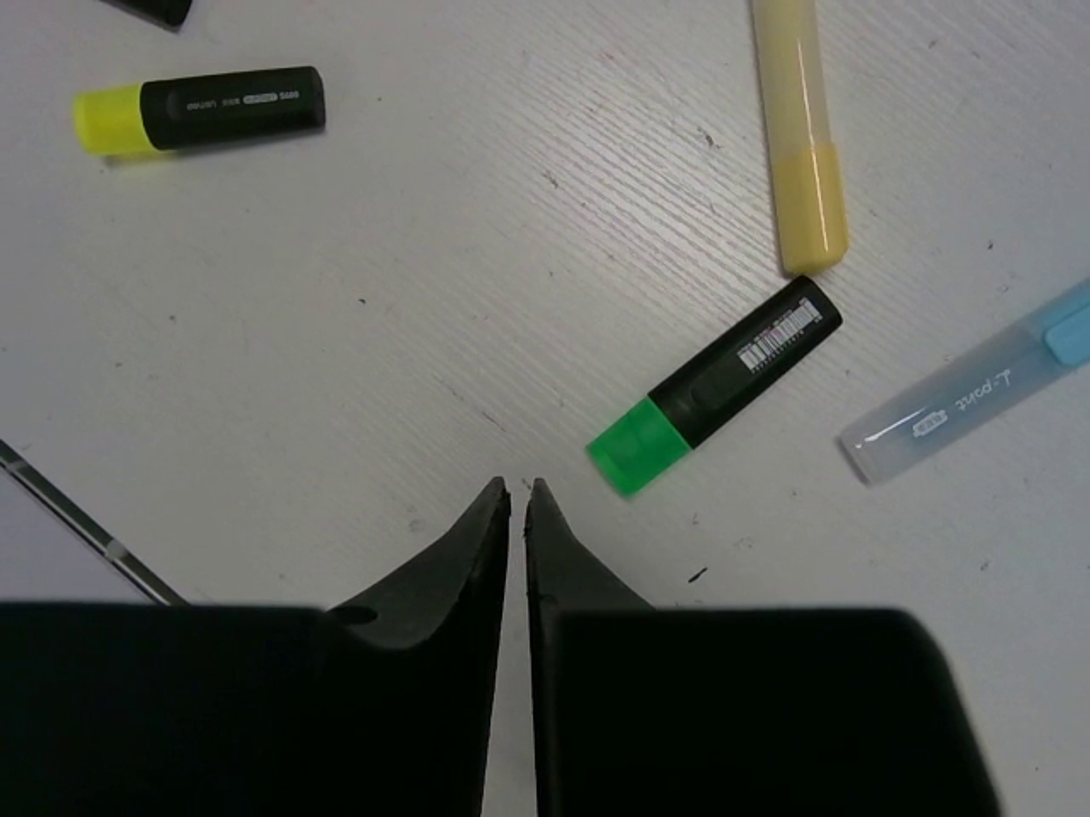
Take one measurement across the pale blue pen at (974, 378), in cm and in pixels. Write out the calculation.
Physical span ≈ 2.4 cm
Opposite edges: (961, 356), (996, 414)
Span in the image = √((996 − 961)² + (414 − 356)²) = 68 px
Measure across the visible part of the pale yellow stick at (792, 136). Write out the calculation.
Physical span ≈ 2.2 cm
Opposite edges: (766, 139), (830, 132)
Span in the image = √((830 − 766)² + (139 − 132)²) = 64 px
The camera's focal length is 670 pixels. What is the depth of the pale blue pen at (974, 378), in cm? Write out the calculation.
Distance = focal length × physical span / span in the image = 670 × 2.4 / 68 = 23.6 cm
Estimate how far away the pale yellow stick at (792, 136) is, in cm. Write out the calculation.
Distance = focal length × physical span / span in the image = 670 × 2.2 / 64 = 23.0 cm
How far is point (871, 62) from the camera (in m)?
0.242
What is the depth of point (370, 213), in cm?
27.6
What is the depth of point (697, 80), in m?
0.252
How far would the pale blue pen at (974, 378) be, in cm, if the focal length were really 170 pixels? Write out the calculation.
Distance = focal length × physical span / span in the image = 170 × 2.4 / 68 = 6.0 cm
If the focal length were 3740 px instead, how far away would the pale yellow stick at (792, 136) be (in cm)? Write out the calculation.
Distance = focal length × physical span / span in the image = 3740 × 2.2 / 64 = 128.6 cm
